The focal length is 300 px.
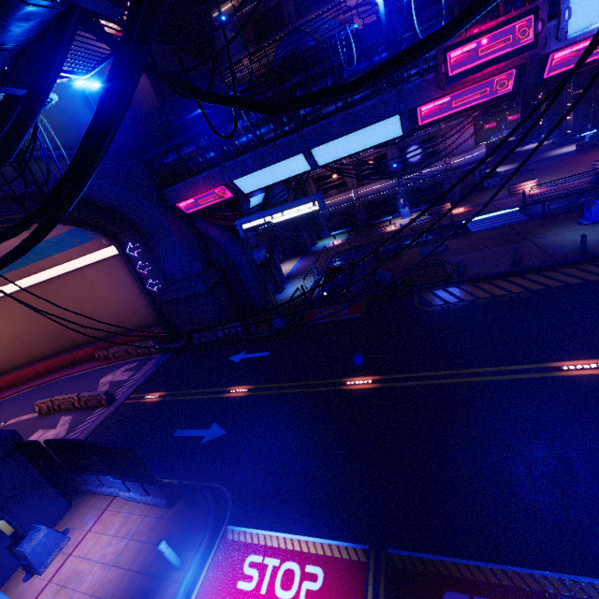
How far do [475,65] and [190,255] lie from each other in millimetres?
18383

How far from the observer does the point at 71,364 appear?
1072 inches

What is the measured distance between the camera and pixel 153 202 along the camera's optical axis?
1877cm

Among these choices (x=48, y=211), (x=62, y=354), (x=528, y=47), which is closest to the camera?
(x=48, y=211)

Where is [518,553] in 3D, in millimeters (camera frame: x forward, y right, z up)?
(6441, 4720, -5465)

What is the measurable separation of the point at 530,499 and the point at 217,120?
64.7 feet

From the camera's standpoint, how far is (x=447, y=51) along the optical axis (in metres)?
12.2

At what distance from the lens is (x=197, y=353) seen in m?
20.9

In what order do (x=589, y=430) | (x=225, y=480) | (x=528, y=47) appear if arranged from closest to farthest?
(x=589, y=430)
(x=225, y=480)
(x=528, y=47)

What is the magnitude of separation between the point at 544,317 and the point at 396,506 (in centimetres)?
1012

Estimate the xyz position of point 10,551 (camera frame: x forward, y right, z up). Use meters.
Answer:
(9.97, -9.61, -8.40)

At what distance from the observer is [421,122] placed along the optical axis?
574 inches

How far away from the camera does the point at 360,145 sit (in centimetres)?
1575

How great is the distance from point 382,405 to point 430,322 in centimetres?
579

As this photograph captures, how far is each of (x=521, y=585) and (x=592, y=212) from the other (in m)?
20.7

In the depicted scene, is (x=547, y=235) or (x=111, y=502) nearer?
(x=111, y=502)

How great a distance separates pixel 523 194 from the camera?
24922 mm

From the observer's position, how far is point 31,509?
34.9 ft

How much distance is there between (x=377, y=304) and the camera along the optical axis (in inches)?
728

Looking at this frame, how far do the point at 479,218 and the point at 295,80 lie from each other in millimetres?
19979

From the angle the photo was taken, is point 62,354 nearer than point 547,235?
No

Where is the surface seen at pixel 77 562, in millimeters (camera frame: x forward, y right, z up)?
(9516, -7062, -8371)

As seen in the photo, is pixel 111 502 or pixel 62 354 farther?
pixel 62 354
